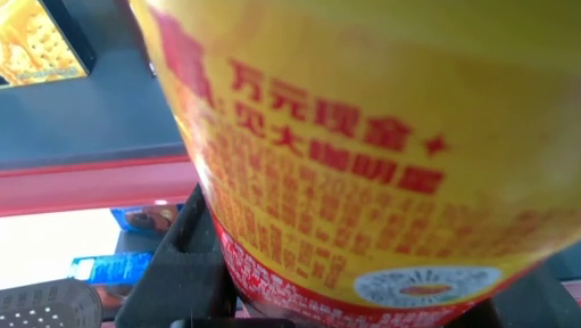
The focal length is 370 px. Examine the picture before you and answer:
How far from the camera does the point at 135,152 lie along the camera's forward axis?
0.29 meters

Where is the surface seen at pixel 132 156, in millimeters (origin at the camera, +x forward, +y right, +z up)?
(288, -119, 5)

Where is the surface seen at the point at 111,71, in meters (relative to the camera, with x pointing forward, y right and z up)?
(0.348, -0.163, 0.085)

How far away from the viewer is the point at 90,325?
27.1 centimetres

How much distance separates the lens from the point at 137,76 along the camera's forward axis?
1.119ft

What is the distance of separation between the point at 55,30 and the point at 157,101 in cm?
9.7

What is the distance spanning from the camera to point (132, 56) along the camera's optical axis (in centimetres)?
35.7

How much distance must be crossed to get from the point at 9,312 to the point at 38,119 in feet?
0.50

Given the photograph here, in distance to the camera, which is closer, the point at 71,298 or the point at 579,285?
the point at 71,298

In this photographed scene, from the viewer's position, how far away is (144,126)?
30.6 centimetres

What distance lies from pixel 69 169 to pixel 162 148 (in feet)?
0.23

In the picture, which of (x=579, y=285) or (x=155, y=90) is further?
(x=579, y=285)

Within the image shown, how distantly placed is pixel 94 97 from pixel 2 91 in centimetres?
9.2

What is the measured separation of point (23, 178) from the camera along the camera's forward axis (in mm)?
290

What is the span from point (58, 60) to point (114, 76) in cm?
4.5

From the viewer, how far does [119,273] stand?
543 mm

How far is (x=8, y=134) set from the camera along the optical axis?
0.31 meters

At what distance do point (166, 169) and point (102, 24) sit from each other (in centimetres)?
20.9

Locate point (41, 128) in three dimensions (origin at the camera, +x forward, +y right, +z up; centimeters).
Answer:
(31.5, -20.6, 3.0)

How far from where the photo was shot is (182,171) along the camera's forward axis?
0.936 ft
